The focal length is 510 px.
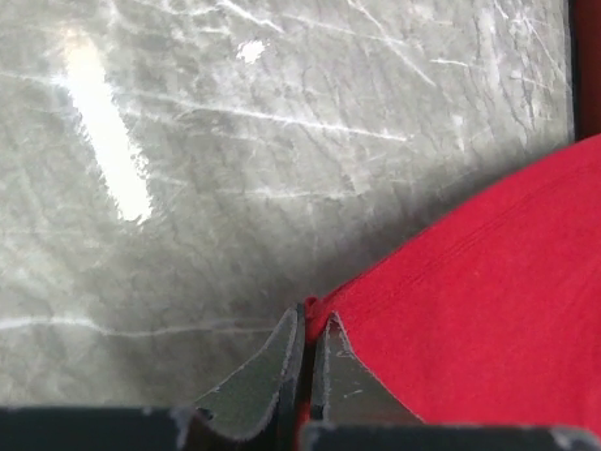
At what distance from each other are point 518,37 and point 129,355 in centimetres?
31.0

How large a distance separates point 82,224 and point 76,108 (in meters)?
0.047

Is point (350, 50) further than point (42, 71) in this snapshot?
Yes

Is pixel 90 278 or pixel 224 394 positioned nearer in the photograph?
pixel 224 394

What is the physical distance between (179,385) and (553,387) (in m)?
0.259

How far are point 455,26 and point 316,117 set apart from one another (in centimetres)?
11.7

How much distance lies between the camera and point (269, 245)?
26.0 cm

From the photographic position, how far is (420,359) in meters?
0.266

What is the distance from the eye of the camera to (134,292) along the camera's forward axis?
23.0cm

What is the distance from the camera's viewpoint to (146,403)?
234 mm

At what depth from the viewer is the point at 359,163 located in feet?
0.930

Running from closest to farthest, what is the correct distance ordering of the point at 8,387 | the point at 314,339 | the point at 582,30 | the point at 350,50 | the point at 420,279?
the point at 314,339, the point at 8,387, the point at 420,279, the point at 350,50, the point at 582,30

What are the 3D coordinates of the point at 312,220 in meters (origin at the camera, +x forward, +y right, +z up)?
(0.271, 0.007, 0.002)

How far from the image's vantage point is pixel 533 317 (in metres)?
0.315

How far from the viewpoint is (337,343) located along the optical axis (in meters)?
0.111

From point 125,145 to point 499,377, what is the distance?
0.252 metres

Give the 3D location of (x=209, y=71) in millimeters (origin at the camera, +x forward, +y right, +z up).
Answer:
(242, -41, 70)

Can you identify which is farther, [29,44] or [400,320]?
[400,320]

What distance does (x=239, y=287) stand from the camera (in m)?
0.253

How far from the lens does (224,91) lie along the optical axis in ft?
0.807

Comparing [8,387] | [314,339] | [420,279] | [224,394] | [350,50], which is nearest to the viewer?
[224,394]

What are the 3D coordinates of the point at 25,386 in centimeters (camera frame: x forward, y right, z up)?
(21.1, -11.2, -6.6)

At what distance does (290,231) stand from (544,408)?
23.1 centimetres
